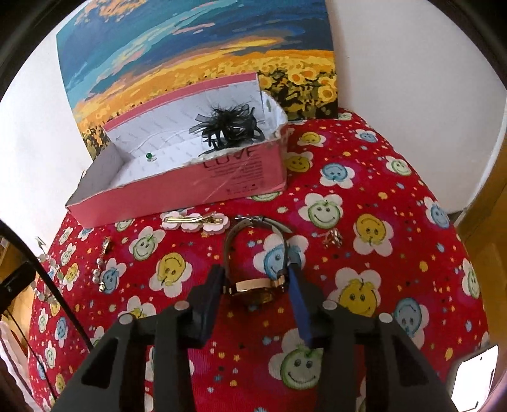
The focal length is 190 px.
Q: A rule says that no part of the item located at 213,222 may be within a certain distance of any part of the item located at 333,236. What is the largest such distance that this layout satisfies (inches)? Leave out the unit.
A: 3
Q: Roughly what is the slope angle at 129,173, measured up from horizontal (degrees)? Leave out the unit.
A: 1
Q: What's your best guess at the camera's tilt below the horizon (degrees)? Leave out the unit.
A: 46
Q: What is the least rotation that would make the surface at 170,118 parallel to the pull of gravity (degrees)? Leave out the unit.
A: 5
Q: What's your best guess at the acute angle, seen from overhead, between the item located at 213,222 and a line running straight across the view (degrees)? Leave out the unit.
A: 10
